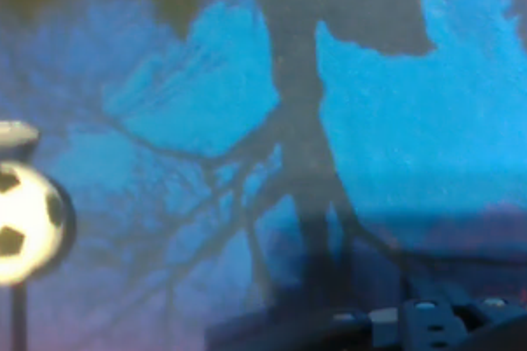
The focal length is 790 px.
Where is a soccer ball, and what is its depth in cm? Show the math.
Position in the image: (6, 248)
Endpoints: (9, 163), (9, 285)
Span in pixels = 285 − 163 = 122 px
True span ≈ 3.4 cm
Depth = focal length × true span ÷ span in pixels = 790 × 3.4 ÷ 122 = 22.0 cm
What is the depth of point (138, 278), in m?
0.248
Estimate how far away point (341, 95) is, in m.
0.240
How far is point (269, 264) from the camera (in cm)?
24.3
